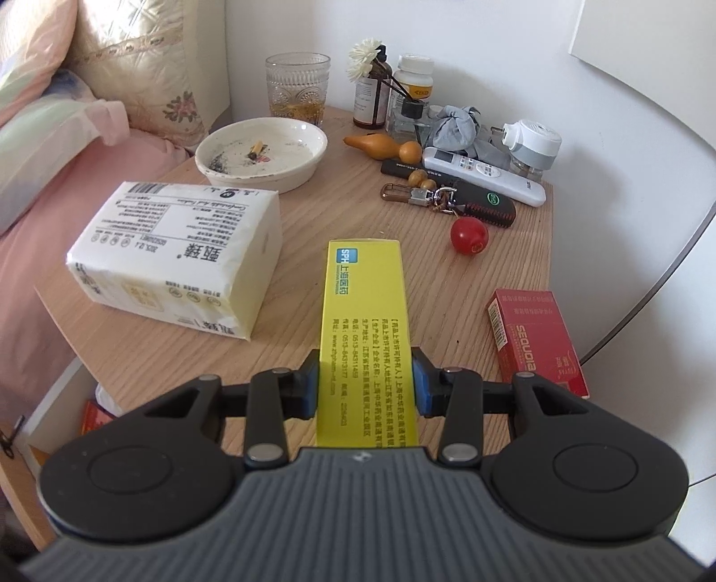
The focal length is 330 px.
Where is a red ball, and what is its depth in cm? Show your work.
Location: (468, 233)
Opposite edges: (469, 216), (469, 254)
Size in pixels = 254 - 216 = 38 px
Actual size ≈ 3.1 cm
Depth = focal length × actual size / size in pixels = 330 × 3.1 / 38 = 26.9 cm
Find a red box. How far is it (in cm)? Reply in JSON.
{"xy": [533, 340], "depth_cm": 19.2}
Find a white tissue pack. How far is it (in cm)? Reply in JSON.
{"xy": [175, 253], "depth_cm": 16.0}
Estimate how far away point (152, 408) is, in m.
0.07
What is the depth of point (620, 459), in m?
0.04
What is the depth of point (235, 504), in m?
0.04
